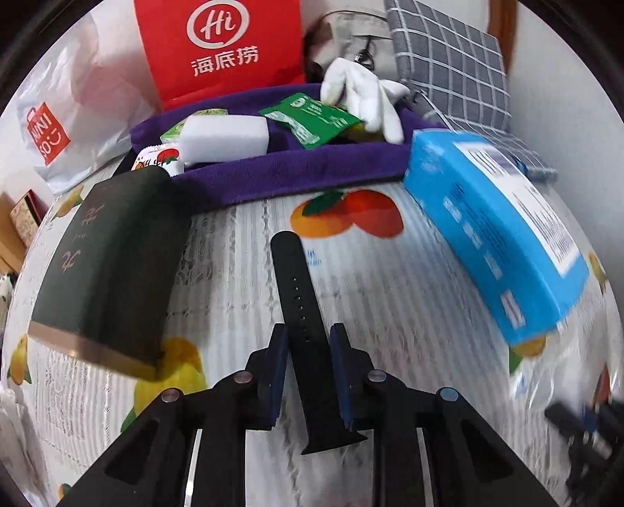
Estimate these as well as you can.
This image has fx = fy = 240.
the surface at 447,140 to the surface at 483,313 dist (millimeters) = 122
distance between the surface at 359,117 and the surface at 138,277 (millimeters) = 199
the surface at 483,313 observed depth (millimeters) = 128
